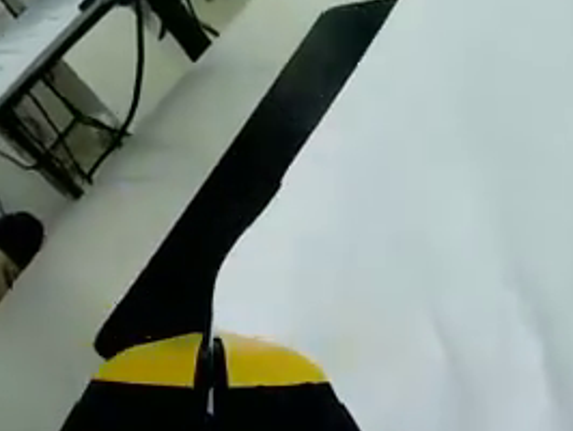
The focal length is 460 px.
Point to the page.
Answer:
(511, 240)

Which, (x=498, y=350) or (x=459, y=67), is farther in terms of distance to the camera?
(x=459, y=67)

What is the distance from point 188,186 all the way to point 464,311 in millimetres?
201

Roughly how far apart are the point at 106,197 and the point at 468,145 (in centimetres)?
27.2

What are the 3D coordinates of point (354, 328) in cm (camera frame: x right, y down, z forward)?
(2.7, 4.4, 17.4)

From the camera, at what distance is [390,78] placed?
0.259 m

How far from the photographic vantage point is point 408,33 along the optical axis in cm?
28.0

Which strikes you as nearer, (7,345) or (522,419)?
(522,419)

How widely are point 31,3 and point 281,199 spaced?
1.396 ft

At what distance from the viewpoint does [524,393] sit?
12.4cm

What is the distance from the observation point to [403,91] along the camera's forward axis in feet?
0.811

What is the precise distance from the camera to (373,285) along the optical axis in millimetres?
182

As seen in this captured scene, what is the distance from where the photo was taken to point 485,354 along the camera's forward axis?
0.460ft

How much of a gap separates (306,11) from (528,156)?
27.5 centimetres

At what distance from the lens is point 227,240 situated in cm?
24.5

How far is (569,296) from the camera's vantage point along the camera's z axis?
13.4 centimetres

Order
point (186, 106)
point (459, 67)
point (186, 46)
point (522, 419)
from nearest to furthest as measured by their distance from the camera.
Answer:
1. point (522, 419)
2. point (459, 67)
3. point (186, 106)
4. point (186, 46)

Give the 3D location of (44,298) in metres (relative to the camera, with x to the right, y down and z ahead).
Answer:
(-0.171, 0.066, 0.294)
